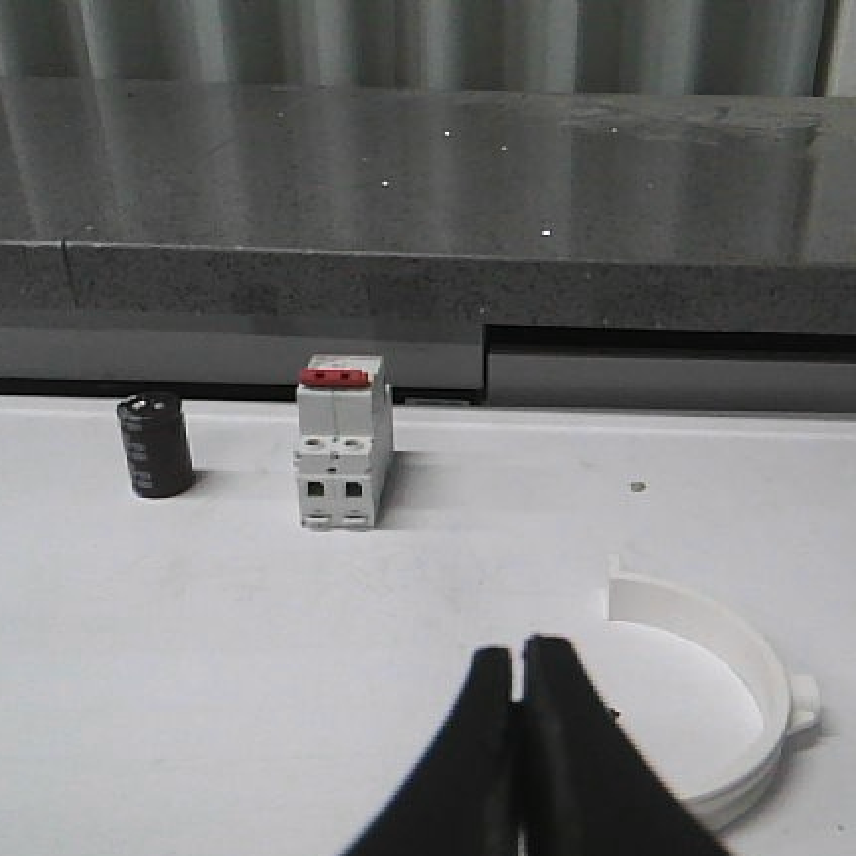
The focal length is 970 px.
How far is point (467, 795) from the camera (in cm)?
8.1
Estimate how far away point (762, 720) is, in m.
0.36
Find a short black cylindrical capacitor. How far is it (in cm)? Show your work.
Position in the image: (153, 424)
Endpoints: (146, 395), (166, 497)
Span in pixels = sqrt((166 - 146)^2 + (497 - 395)^2) = 104 px
Physical span ≈ 5.2 cm
Depth = focal length * physical span / span in pixels = 970 * 5.2 / 104 = 48.5 cm
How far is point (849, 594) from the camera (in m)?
0.43
